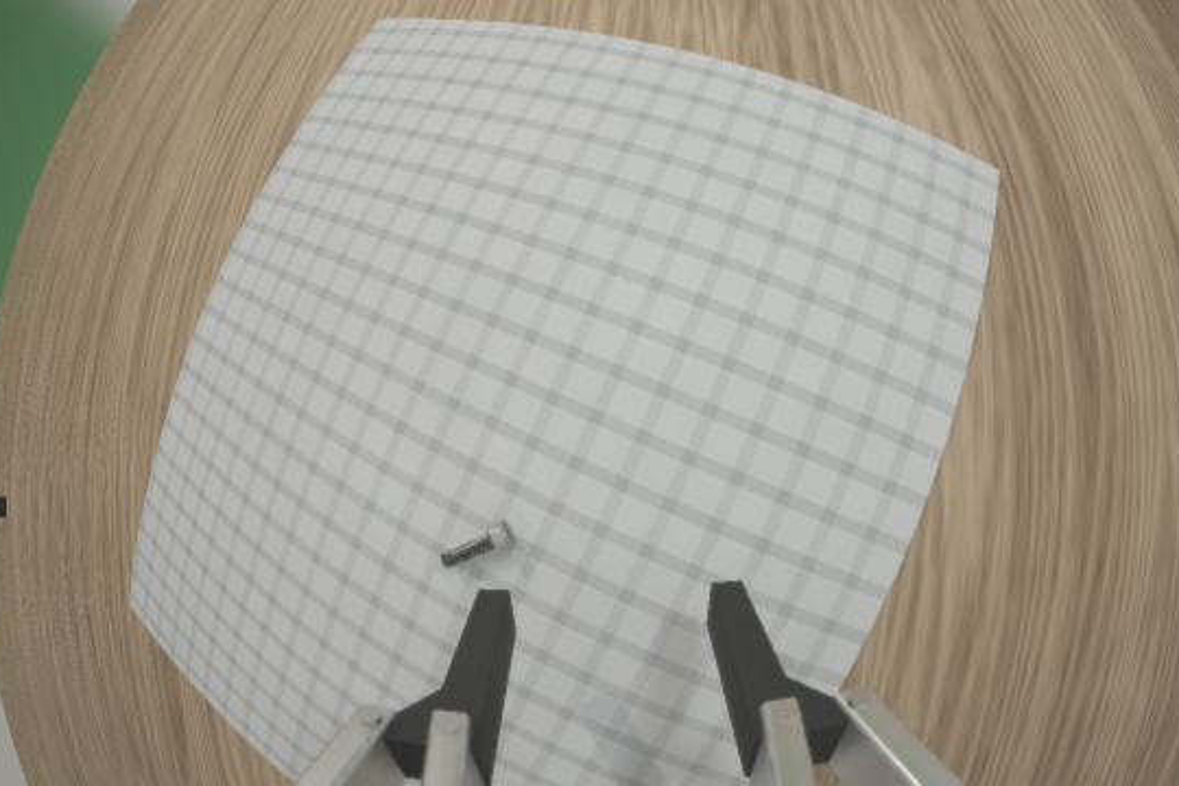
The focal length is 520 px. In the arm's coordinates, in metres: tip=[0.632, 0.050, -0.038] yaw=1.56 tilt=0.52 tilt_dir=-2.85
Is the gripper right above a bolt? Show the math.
Bolt: at (498, 538)
Spot straight below the gripper: (624, 589)
Error right in the picture ~ -0.033 m
Error up in the picture ~ 0.016 m
Picture right, in the arm's axes = (cos(yaw), sin(yaw)) = (cos(1.56), sin(1.56)) = (0.011, 1.000)
Picture up, in the arm's axes = (-sin(yaw), cos(yaw)) = (-1.000, 0.011)
Move = error right * picture right + error up * picture up = -0.033 * (0.011, 1.000) + 0.016 * (-1.000, 0.011) = (-0.016, -0.033) m
Goal = tip + move = (0.632, 0.050) + (-0.016, -0.033) = (0.616, 0.017) m
Length of the move = sqrt((-0.016)**2 + (-0.033)**2) = 0.037 m
Lined up (within 0.02 m)? 0.037 >= 0.02, so no
